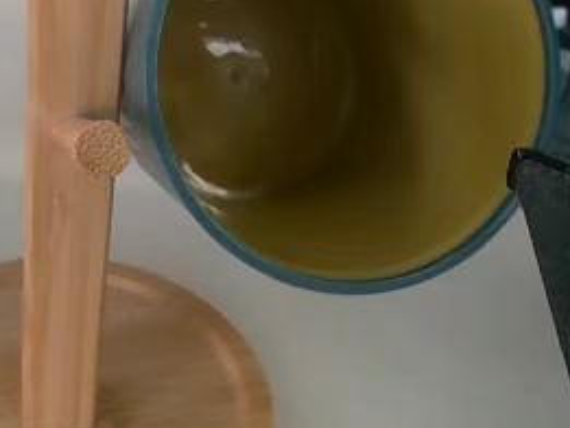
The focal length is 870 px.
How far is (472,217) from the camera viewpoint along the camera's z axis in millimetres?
177

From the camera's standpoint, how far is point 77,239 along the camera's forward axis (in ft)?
0.67

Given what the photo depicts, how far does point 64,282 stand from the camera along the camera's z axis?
211 millimetres

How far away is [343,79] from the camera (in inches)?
8.80

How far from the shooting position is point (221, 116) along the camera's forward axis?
0.23 meters

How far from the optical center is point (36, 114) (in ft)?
0.60

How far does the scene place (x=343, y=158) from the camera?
224 millimetres

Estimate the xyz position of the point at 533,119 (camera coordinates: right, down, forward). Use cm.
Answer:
(4.8, -1.9, 17.4)

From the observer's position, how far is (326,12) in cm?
21.6

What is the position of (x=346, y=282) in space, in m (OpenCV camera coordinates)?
(0.011, 0.012, 0.167)

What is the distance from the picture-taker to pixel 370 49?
0.698 feet

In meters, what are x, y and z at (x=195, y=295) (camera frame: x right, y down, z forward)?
(-0.031, 0.028, 0.300)
